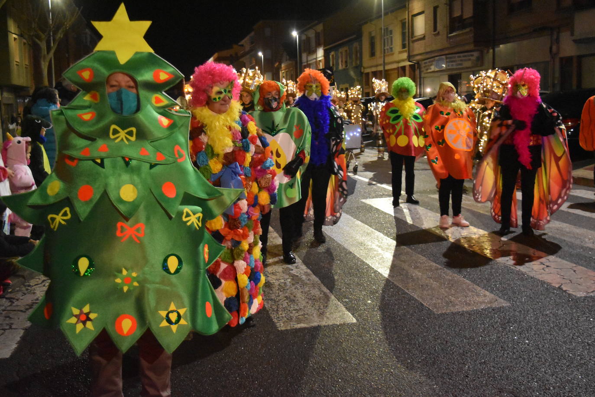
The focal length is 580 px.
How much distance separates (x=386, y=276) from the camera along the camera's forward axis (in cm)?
593

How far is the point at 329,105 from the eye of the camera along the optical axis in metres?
7.18

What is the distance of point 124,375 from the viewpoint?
3.78 metres

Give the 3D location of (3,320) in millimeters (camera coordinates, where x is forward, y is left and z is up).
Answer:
(4848, 2474, -1023)

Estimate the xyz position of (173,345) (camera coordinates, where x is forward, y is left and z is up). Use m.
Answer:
(2.83, 0.61, -0.72)

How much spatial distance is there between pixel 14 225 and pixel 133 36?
518cm

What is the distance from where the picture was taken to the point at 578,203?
971 cm

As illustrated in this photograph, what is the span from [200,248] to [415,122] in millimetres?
7315

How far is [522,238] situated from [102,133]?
5949 mm

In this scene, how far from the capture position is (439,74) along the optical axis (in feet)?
114

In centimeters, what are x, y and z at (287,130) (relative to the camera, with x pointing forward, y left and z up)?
(620, 11, 73)

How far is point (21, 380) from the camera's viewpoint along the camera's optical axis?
3754 millimetres

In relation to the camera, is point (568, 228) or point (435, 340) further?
point (568, 228)

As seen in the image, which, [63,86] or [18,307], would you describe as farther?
[63,86]

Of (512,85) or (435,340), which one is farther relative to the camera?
(512,85)

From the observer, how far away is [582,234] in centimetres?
745

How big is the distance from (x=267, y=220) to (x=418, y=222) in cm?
302

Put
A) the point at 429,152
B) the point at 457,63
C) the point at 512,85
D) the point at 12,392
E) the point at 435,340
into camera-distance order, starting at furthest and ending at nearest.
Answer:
the point at 457,63 → the point at 429,152 → the point at 512,85 → the point at 435,340 → the point at 12,392

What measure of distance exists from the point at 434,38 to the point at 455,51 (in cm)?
274

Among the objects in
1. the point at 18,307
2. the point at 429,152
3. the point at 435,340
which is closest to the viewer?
the point at 435,340

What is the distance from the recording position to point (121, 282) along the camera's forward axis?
2766mm

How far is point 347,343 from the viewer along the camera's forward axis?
426cm

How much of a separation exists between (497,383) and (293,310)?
191 centimetres
